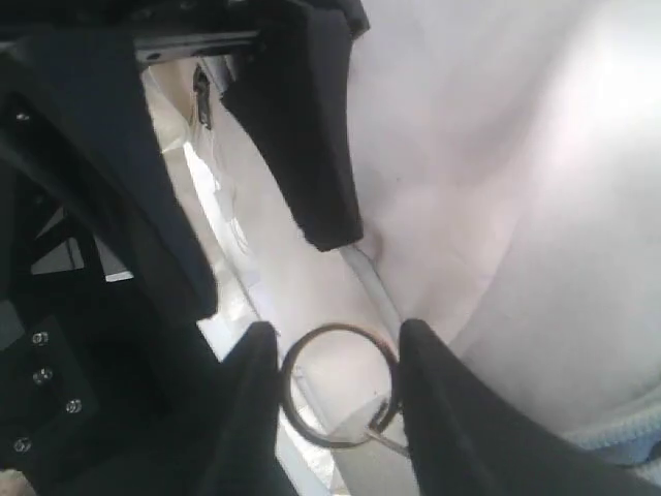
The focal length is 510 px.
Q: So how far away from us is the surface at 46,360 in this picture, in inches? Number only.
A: 12.3
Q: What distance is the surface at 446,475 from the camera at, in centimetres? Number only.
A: 7.9
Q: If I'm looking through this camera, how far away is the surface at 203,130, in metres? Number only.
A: 0.306
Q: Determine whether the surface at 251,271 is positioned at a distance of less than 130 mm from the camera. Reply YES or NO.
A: NO
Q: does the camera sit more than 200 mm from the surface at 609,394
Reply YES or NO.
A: NO
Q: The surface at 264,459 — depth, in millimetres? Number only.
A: 102
